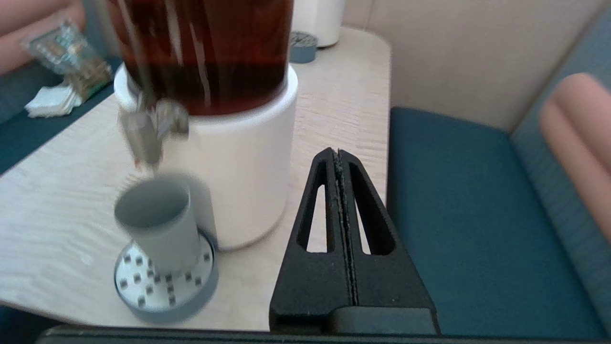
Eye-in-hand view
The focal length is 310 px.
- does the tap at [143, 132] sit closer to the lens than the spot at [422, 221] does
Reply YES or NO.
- YES
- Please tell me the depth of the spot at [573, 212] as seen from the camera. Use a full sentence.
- By my estimate, the spot at [573, 212] is 0.812 metres from the camera.
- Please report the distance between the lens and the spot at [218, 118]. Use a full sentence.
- From the lens, the spot at [218, 118] is about 0.290 metres away.
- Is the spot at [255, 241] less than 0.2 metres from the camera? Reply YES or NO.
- NO
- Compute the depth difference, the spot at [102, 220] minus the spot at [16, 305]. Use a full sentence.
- Along the optical axis, the spot at [102, 220] is offset behind the spot at [16, 305] by 0.087 metres.
